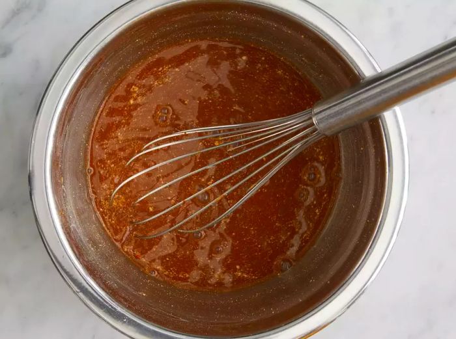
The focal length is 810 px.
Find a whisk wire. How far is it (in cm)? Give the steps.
Location: (235, 186)
Edges: (142, 238), (317, 134)
Size in the image = √((317 − 142)² + (238 − 134)²) = 204 px
Real size ≈ 11.8 cm
Distance = focal length × real size / size in the image = 810 × 11.8 / 204 = 46.9 cm
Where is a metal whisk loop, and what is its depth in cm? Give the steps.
Location: (230, 141)
Edges: (111, 200), (314, 125)
Size in the image = √((314 − 111)² + (200 − 125)²) = 216 px
Real size ≈ 12.7 cm
Distance = focal length × real size / size in the image = 810 × 12.7 / 216 = 47.6 cm
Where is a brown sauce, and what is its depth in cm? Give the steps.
Location: (197, 105)
Edges: (160, 52), (256, 282)
Size in the image = √((256 − 160)² + (282 − 52)²) = 249 px
Real size ≈ 15.3 cm
Distance = focal length × real size / size in the image = 810 × 15.3 / 249 = 49.8 cm
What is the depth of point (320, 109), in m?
0.434
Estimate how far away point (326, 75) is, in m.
0.479
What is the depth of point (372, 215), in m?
0.461
